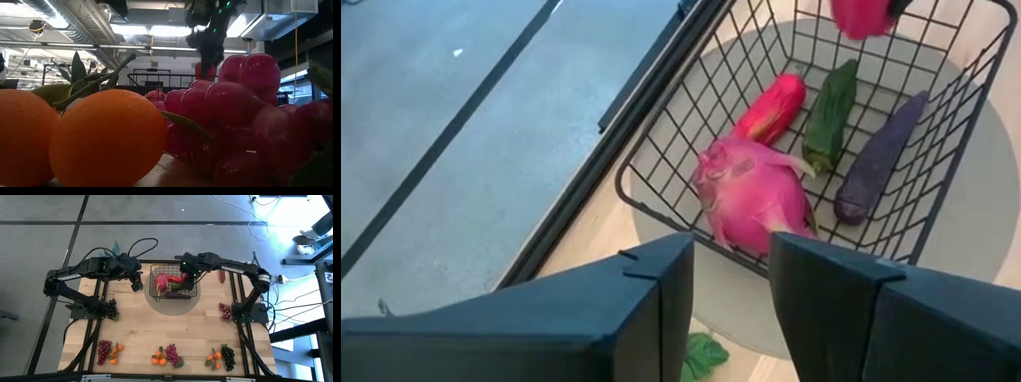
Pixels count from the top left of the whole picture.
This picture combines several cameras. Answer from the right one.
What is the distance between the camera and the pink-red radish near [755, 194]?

35 centimetres

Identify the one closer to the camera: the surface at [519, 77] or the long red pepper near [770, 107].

the long red pepper near [770, 107]

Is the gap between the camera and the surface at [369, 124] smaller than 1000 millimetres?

no

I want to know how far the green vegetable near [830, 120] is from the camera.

42 centimetres

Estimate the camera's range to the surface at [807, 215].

38 centimetres

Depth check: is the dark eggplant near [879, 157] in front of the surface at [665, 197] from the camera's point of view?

yes

